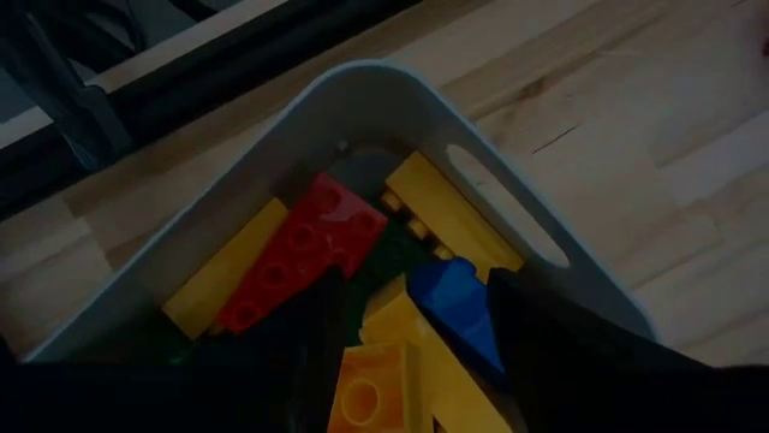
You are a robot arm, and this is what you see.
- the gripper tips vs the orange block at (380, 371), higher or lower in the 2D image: higher
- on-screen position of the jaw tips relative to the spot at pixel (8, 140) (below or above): below
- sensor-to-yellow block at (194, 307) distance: 5.9in
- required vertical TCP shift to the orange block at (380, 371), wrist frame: down 1.3in
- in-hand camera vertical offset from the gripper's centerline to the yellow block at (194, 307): down 1.1in
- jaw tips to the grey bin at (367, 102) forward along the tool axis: 1.8in
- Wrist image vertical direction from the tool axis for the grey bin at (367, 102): up
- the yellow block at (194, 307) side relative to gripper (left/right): left
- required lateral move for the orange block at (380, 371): left
